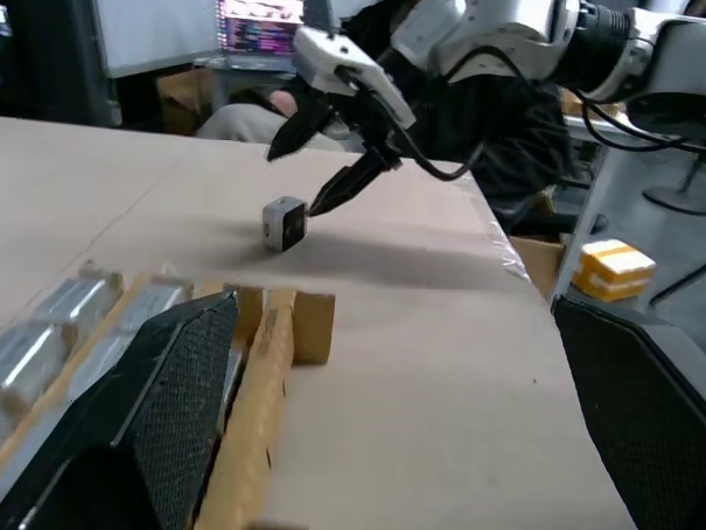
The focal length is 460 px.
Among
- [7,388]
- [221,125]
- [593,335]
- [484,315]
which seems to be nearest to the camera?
[593,335]

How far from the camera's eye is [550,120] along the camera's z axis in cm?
86.7

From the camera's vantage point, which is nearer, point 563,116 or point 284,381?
point 284,381

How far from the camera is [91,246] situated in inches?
15.49

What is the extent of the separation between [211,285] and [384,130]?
17.1 centimetres

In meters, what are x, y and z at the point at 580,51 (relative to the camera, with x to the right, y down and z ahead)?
(0.159, -0.149, 0.322)

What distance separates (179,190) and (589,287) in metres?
1.69

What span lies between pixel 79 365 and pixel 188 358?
0.17 m

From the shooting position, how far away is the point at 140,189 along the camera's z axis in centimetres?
50.3

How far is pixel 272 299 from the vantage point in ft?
0.92

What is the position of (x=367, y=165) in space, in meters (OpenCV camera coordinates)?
(0.011, -0.079, 0.366)

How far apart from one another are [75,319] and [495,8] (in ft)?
1.06

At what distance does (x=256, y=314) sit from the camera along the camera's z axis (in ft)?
0.92

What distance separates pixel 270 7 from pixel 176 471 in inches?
64.86

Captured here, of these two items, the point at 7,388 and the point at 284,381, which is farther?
the point at 284,381

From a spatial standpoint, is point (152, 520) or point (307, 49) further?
point (307, 49)

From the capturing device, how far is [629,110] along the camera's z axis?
0.34 meters

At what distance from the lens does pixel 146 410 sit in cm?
6.1

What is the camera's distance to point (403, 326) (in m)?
0.32

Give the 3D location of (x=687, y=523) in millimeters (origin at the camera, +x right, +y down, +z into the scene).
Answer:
(45, 35, 61)

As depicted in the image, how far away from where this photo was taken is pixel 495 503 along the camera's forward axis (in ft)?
0.69

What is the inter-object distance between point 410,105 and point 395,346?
18.0 cm

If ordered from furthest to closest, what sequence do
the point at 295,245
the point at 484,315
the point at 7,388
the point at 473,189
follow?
1. the point at 473,189
2. the point at 295,245
3. the point at 484,315
4. the point at 7,388
